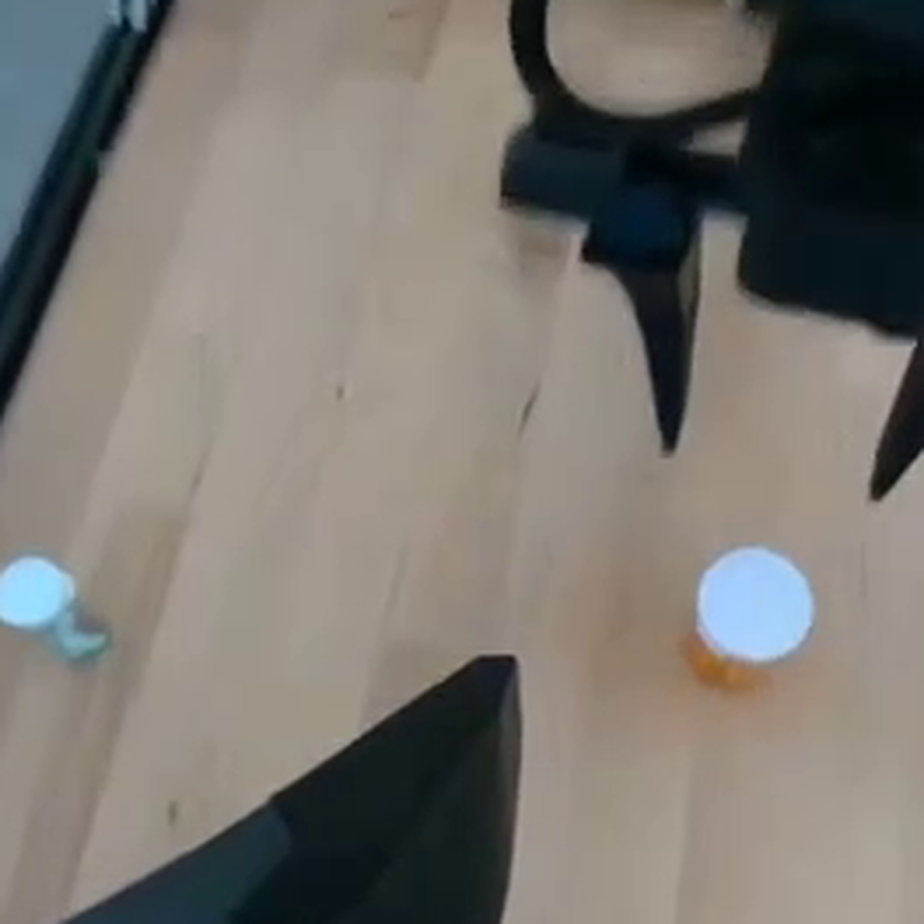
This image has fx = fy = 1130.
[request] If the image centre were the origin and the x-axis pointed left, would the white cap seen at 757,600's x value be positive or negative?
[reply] negative
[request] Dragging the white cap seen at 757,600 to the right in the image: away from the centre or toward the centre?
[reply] away from the centre
